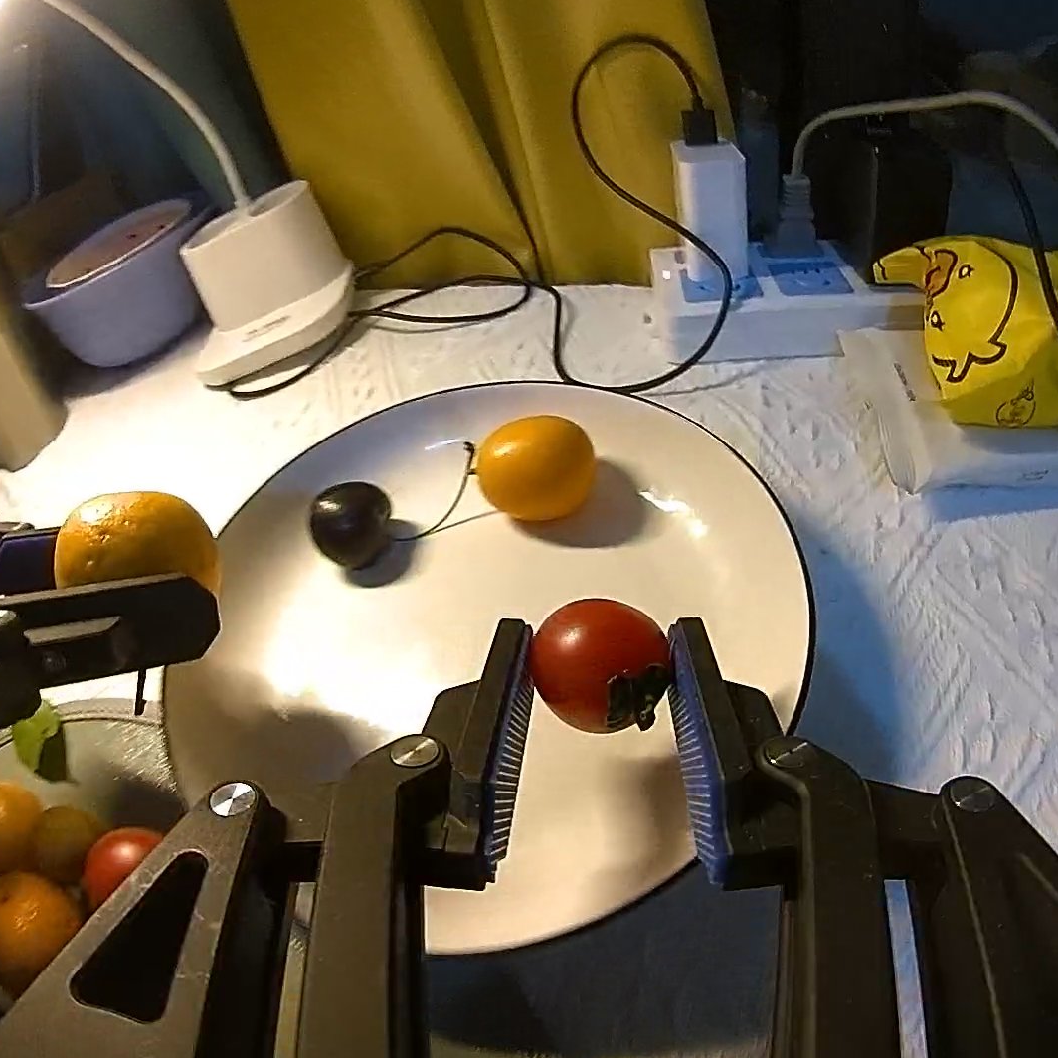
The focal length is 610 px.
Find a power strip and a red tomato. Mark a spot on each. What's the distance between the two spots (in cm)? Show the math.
Power strip: pixel (796, 302), depth ≈ 24.0 cm
Red tomato: pixel (598, 657), depth ≈ 10.4 cm
Difference in the image plane ≈ 13.3 cm
Depth difference = 24.0 - 10.4 = 13.6 cm
Distance = sqrt(difference in the image plane^2 + depth difference^2) = sqrt(13.3^2 + 13.6^2) = 19.0 cm
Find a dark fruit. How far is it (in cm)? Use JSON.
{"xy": [349, 513], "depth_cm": 17.7}
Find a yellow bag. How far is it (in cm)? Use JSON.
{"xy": [1001, 361], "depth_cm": 16.3}
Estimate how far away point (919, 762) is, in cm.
12.6
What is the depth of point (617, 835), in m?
0.116
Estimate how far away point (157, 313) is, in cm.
30.6
